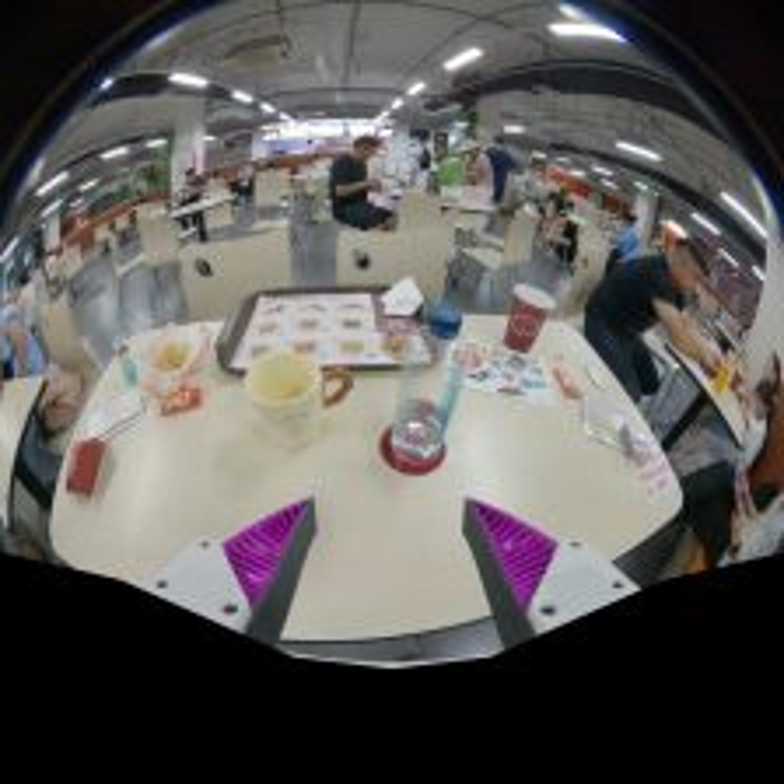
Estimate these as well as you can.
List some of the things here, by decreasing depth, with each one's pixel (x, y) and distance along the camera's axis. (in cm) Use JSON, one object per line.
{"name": "beige chair", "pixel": [225, 215], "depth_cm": 258.4}
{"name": "beige chair", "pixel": [516, 253], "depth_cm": 176.3}
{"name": "beige chair", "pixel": [418, 211], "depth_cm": 158.8}
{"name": "beige chair", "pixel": [589, 267], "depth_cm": 126.6}
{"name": "beige chair", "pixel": [400, 253], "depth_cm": 81.7}
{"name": "beige chair", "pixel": [253, 264], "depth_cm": 74.8}
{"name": "white napkin", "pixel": [404, 299], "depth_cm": 65.0}
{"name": "colorful sticker sheet", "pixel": [320, 327], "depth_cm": 58.3}
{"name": "colorful sticker sheet", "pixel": [505, 372], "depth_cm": 55.3}
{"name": "brown serving tray", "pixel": [236, 327], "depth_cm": 54.4}
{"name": "red paper cup", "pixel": [530, 306], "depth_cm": 52.7}
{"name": "food basket", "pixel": [173, 355], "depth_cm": 44.4}
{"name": "red sauce packet", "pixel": [187, 397], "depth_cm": 42.2}
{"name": "cream mug", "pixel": [288, 397], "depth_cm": 40.8}
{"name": "red round coaster", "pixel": [390, 456], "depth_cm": 39.6}
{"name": "clear water bottle", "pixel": [435, 369], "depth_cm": 28.0}

